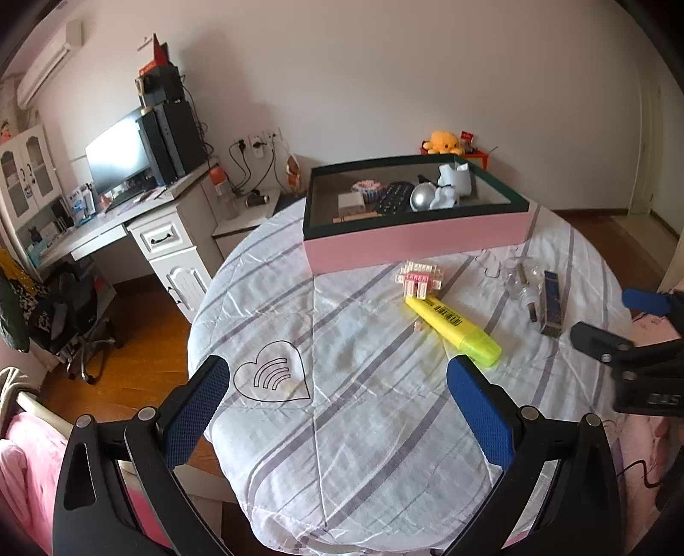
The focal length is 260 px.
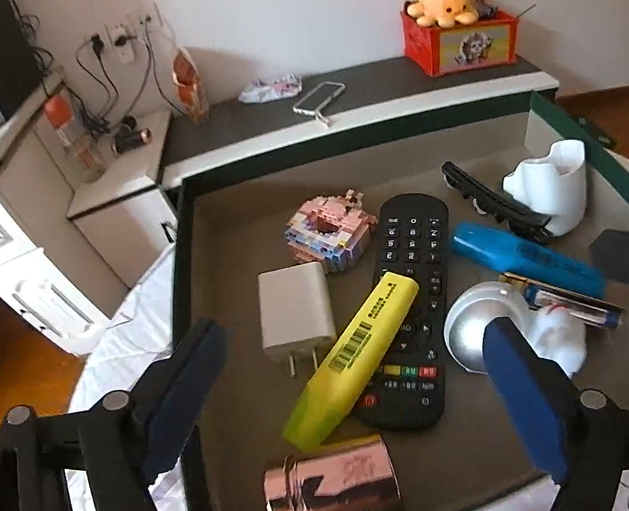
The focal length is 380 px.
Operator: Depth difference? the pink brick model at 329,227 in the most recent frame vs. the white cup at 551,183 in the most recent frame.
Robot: 1.9 inches.
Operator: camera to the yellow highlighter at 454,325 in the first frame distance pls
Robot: 7.7 inches from the camera.
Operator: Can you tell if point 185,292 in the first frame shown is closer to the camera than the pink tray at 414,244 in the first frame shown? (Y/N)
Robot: N
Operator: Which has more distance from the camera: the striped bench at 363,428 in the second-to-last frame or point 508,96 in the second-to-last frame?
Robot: I'd go with point 508,96 in the second-to-last frame.
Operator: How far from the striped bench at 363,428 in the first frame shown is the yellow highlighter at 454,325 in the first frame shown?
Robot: Around 4.2 inches, point to point.
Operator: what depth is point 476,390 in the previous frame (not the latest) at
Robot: It's about 3.1 inches away.
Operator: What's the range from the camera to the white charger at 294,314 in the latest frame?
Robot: 8.0 inches, roughly.
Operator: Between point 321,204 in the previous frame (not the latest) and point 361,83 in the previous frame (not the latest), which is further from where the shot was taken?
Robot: Point 361,83 in the previous frame (not the latest) is further away.
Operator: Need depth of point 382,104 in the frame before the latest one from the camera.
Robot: About 43.5 inches.
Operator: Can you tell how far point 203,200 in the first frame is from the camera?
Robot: Depth: 41.3 inches.
